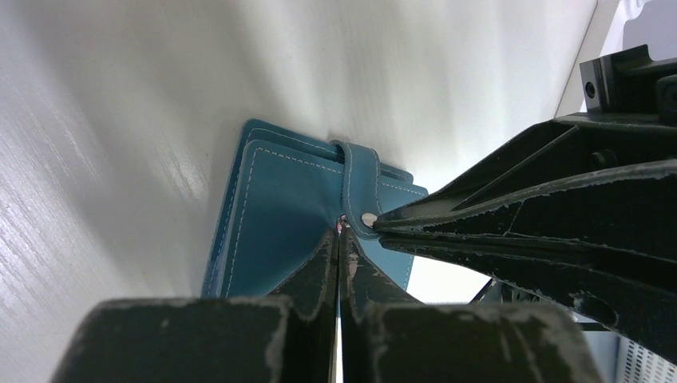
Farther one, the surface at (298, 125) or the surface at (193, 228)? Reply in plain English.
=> The surface at (298, 125) is further.
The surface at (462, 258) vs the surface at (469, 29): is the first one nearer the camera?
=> Yes.
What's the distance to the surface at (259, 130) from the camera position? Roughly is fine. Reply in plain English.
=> Close to 14 cm.
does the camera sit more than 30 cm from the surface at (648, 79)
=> No.
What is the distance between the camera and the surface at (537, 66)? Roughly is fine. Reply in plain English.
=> Maybe 28 cm.
